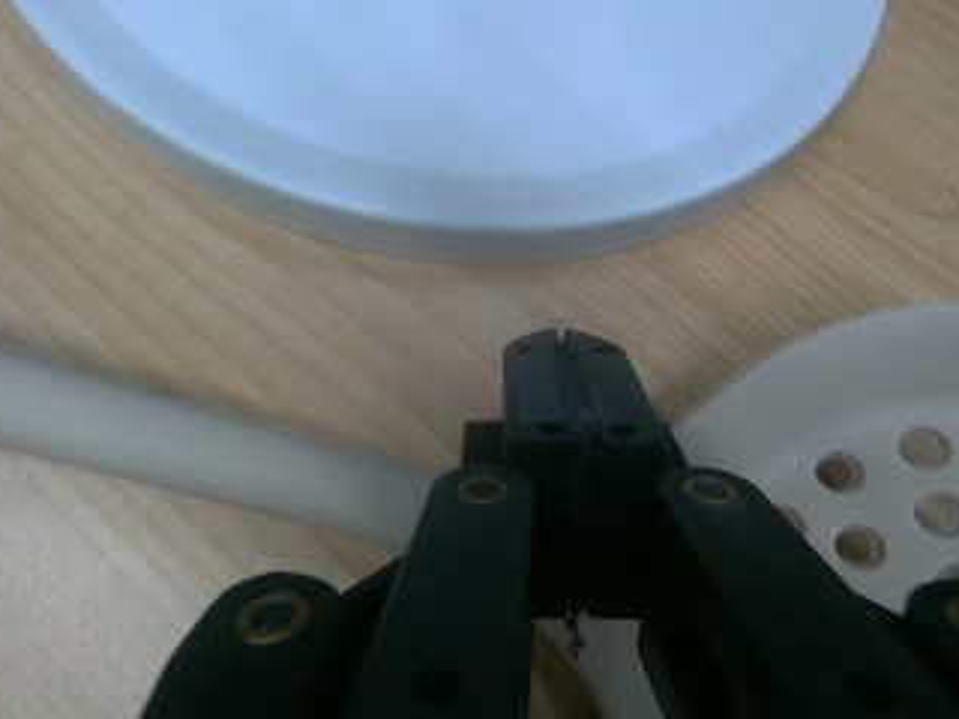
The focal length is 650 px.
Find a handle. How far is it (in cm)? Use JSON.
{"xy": [133, 429], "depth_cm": 10.9}
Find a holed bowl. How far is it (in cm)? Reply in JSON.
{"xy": [942, 435], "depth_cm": 12.9}
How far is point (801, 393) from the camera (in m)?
0.118
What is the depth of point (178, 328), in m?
0.116
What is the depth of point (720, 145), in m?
0.133
